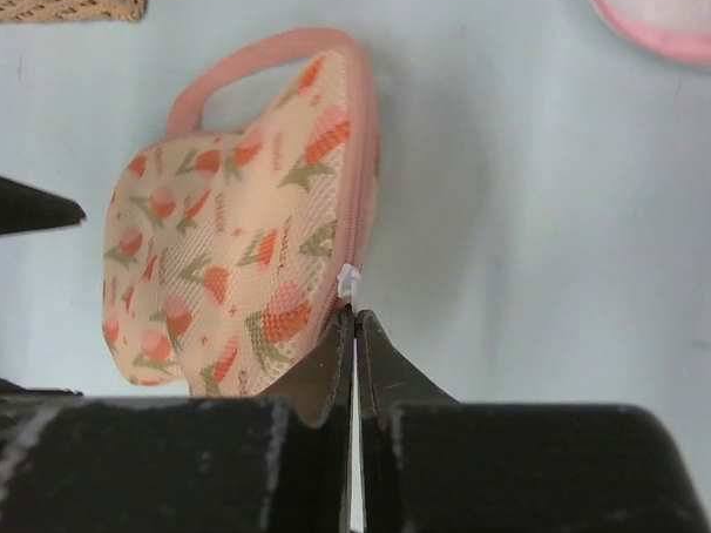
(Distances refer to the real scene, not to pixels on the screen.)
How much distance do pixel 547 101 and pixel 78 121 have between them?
399 mm

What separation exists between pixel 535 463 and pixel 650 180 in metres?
0.249

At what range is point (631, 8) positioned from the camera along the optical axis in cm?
20.6

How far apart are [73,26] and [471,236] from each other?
1.360 ft

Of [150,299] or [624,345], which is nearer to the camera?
[624,345]

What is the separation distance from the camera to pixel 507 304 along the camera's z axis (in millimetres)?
260

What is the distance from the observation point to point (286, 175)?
0.599 feet

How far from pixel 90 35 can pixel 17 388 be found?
0.345 metres

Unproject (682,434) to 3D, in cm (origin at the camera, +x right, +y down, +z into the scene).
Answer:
(16.2, 8.4, 22.4)

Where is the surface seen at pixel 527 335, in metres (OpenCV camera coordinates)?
(0.096, 0.038, 0.255)

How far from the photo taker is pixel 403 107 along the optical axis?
0.939 feet

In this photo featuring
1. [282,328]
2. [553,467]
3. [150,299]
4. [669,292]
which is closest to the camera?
[553,467]

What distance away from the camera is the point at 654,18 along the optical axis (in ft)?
0.674

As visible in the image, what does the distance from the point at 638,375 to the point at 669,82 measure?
0.148 meters

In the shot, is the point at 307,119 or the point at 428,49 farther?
the point at 428,49

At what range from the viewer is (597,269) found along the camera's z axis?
24.0 centimetres

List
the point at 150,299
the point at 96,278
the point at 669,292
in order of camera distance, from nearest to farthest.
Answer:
the point at 669,292, the point at 150,299, the point at 96,278

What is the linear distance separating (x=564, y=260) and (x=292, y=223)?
159 millimetres

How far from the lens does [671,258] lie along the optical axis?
0.226m

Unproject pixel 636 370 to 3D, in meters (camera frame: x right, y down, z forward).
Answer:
(0.144, 0.053, 0.232)

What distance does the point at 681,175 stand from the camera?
0.736ft

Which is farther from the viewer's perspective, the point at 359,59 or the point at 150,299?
the point at 150,299

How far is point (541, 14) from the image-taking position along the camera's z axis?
9.93 inches
